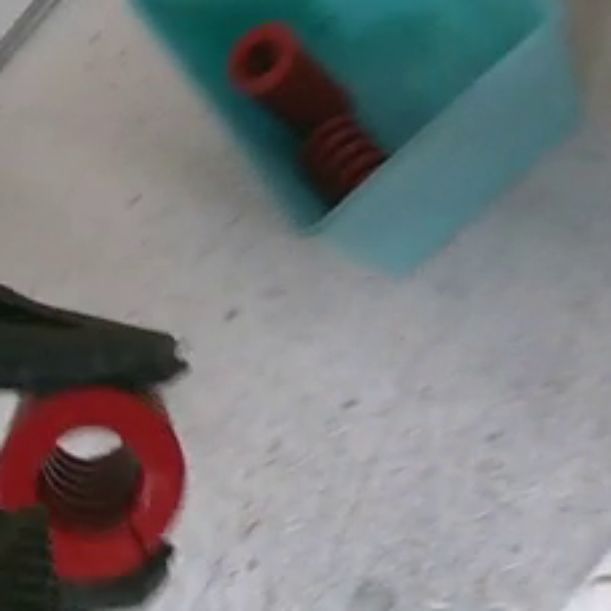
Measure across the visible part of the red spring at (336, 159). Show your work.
True span: about 2.5 cm
Opposite edges: (314, 182), (364, 133)
Span in pixels = sqrt((364 - 314)^2 + (182 - 133)^2) = 70 px
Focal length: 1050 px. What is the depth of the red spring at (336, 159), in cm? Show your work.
Distance from the camera = focal length * true span / span in pixels = 1050 * 2.5 / 70 = 37.5 cm
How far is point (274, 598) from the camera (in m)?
0.356
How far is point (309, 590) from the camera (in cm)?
35.2
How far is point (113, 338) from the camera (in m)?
0.181
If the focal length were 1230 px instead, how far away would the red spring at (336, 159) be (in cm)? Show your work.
Distance from the camera = focal length * true span / span in pixels = 1230 * 2.5 / 70 = 43.9 cm
